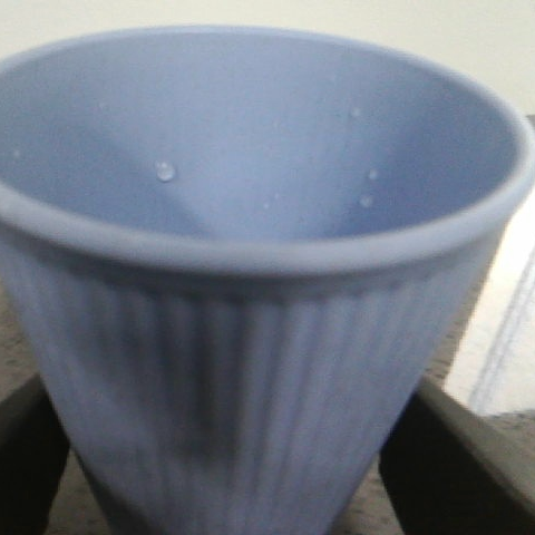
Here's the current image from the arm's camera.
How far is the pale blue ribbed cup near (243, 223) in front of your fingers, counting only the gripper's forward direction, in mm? About 10 mm
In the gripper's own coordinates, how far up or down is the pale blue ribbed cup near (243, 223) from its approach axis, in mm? 37 mm up
